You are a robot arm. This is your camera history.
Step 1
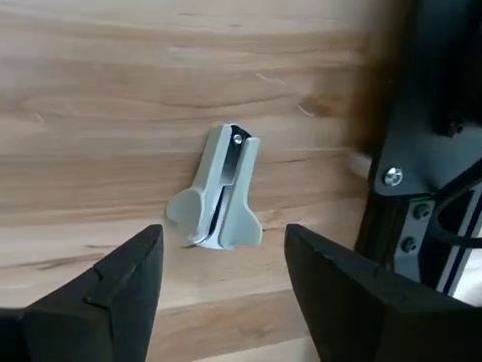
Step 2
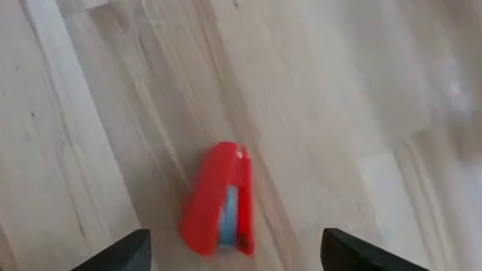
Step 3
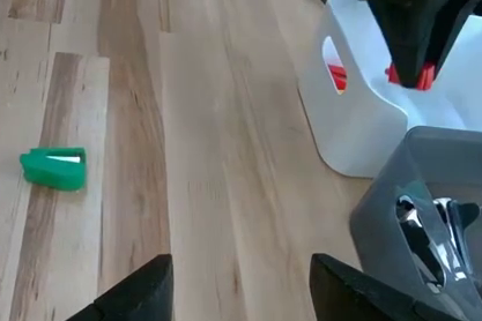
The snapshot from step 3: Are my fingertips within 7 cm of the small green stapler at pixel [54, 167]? nope
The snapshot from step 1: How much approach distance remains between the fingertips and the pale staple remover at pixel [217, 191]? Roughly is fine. 5 cm
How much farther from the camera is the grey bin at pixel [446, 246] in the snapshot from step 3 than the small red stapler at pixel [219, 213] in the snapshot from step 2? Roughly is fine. 7 cm
